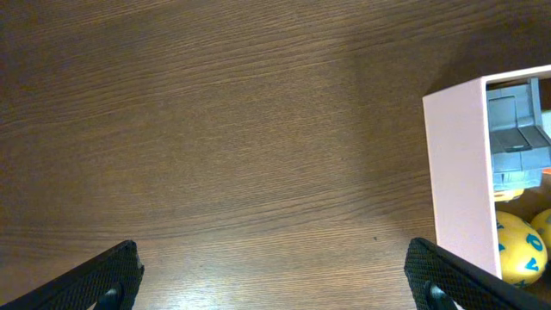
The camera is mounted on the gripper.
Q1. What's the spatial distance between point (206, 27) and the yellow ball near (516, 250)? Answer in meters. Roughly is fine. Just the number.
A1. 0.36

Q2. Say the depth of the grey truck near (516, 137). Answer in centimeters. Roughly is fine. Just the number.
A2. 21

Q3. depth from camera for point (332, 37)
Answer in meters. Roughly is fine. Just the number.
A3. 0.29

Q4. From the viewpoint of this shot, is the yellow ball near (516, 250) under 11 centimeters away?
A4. nope

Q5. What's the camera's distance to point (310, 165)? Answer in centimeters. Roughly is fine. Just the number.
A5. 31

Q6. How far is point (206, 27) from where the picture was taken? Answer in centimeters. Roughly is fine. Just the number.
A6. 31

